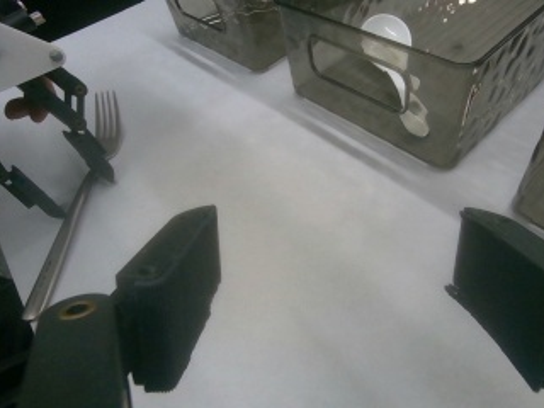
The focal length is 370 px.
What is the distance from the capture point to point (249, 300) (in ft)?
0.666

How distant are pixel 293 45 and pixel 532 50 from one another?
156 millimetres

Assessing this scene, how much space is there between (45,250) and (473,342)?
0.264 metres

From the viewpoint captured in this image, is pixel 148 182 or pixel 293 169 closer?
pixel 293 169

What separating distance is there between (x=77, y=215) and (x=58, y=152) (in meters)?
0.085

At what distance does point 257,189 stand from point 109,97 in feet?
0.667

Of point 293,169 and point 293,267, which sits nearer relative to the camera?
point 293,267

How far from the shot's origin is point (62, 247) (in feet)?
0.836

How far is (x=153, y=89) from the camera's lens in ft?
1.181

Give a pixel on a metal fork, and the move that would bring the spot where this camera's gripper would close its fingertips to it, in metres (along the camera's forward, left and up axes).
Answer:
(72,218), offset (0.158, 0.157, -0.003)

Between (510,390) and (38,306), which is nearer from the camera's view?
(510,390)

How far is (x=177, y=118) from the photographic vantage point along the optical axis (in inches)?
12.70

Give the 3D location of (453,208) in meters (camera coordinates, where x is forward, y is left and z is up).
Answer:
(0.211, -0.108, -0.002)

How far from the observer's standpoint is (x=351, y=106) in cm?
25.9

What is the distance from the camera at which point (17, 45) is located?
0.209 m

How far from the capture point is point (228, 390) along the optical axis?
17.7 cm

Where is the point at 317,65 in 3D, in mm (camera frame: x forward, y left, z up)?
(262, -33, 99)

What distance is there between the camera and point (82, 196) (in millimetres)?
283
